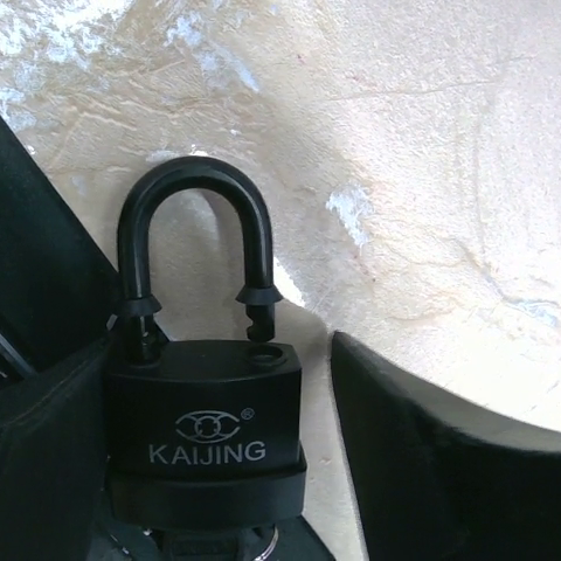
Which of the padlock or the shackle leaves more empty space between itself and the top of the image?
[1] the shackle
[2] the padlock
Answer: [2] the padlock
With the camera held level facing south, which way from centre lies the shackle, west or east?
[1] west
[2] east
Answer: [2] east
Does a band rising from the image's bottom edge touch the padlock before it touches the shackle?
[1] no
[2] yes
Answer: [2] yes
